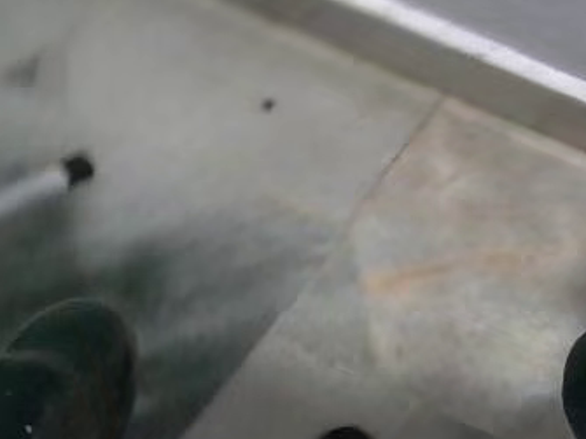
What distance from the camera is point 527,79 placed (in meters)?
0.657

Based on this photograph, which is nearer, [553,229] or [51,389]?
[51,389]

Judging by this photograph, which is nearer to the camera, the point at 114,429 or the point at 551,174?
the point at 114,429

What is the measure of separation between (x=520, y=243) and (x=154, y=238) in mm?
353

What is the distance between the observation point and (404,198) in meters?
0.695

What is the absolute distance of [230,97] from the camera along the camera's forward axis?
73.4cm

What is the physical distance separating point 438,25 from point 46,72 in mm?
426

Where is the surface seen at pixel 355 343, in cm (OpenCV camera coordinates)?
(6.1, 11.6, 66.5)

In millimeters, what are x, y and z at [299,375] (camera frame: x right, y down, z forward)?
(8, 145, 662)

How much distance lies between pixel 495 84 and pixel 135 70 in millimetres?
364

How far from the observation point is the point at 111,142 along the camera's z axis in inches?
29.32

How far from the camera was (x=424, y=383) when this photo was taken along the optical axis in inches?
25.66

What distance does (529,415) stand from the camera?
0.637 meters

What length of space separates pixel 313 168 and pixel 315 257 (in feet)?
0.292

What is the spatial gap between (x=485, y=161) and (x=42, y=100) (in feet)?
1.547

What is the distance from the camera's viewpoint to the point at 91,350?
0.085 meters

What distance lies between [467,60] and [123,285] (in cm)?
39.0

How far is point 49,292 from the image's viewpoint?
71.2 cm

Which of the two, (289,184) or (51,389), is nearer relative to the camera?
(51,389)

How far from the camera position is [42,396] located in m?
0.071

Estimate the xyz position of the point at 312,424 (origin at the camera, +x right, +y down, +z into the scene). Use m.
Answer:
(0.019, 0.189, 0.650)
